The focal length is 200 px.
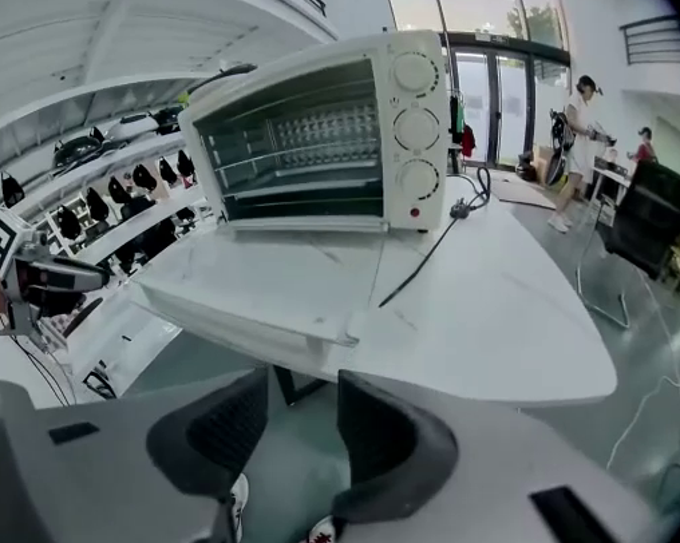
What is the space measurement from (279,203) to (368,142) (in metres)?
0.260

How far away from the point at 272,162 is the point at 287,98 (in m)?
0.245

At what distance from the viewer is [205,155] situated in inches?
11.65

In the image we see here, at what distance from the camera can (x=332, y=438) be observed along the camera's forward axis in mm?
646

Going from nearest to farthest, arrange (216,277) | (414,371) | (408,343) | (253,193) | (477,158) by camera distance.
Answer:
(414,371)
(408,343)
(216,277)
(253,193)
(477,158)

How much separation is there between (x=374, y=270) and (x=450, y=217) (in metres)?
0.215

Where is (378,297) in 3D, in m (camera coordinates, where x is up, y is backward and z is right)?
(-0.028, -0.215, 0.041)

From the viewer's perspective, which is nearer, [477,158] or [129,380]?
[129,380]

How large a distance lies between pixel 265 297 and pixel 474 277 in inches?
9.89

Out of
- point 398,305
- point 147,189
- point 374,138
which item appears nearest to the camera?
point 398,305

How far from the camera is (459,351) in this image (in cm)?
15.6

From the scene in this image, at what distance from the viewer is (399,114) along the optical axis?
0.644 ft

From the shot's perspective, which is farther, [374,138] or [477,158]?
[477,158]

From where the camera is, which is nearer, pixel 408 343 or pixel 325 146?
pixel 408 343

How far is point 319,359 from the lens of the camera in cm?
15.5

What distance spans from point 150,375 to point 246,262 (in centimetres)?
136.3

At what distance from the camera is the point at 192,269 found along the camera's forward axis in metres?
0.302

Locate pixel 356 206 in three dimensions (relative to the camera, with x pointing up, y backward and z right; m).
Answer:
(0.109, -0.333, 0.030)

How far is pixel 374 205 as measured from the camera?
1.069ft

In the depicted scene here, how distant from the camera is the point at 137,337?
108.1 cm

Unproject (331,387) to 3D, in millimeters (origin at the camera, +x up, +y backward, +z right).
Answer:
(-503, -809, -25)

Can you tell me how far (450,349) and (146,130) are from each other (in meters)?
1.540

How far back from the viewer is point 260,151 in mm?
439
